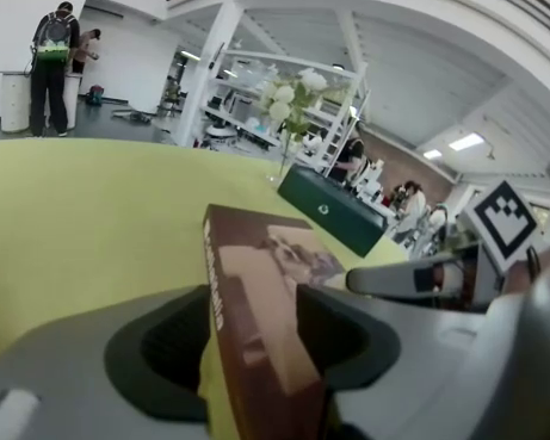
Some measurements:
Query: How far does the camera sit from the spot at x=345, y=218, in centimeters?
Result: Maybe 35.4 cm.
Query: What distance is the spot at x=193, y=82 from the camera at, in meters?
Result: The depth is 1.903 m.
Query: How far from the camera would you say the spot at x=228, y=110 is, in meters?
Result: That's 2.298 m.
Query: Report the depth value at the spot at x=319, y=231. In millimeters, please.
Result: About 367 mm from the camera.
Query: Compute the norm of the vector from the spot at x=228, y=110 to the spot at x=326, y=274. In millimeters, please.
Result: They're about 2796 mm apart.
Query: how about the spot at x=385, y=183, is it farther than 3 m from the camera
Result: Yes
